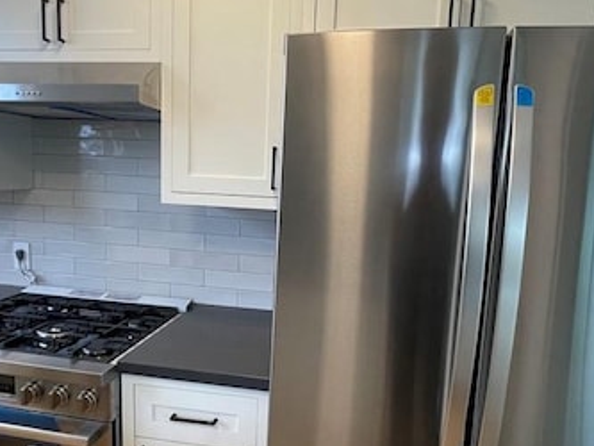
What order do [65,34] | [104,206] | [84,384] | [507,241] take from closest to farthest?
[507,241] < [84,384] < [65,34] < [104,206]

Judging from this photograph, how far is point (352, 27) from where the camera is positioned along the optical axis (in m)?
1.59

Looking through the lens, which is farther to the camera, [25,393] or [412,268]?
[25,393]

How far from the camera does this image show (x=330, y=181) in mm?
1163

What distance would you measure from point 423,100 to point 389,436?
760 mm

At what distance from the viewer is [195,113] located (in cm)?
173

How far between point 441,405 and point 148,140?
5.09ft

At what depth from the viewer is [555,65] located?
3.39ft

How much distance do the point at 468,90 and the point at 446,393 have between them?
65 centimetres

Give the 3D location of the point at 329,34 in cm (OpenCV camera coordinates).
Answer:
(7, -41, 114)

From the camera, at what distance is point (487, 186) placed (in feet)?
3.42

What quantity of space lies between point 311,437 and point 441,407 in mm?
330

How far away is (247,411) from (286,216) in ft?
2.19

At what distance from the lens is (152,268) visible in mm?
2154

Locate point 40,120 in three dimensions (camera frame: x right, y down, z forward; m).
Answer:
(-1.13, -0.45, 2.21)

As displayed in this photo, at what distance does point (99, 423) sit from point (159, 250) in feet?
2.59

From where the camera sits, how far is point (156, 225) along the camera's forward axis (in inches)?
83.9

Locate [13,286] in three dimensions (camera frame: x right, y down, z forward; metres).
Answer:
(-1.31, 0.29, 2.29)

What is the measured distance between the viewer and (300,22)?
162 centimetres

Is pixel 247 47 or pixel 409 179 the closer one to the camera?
pixel 409 179

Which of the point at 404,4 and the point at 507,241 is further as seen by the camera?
the point at 404,4

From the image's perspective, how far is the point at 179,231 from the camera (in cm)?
212

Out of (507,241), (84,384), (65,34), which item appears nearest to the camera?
(507,241)
